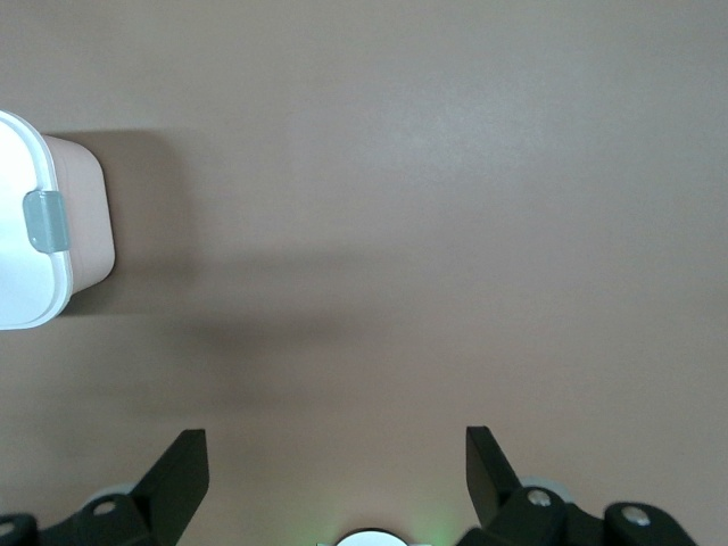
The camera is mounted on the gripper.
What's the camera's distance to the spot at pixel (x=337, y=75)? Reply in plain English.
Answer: Its depth is about 56.6 cm.
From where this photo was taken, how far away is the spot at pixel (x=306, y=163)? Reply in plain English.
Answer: I'd estimate 59.0 cm.
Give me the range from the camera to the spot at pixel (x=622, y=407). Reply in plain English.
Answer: Somewhere near 64.4 cm.
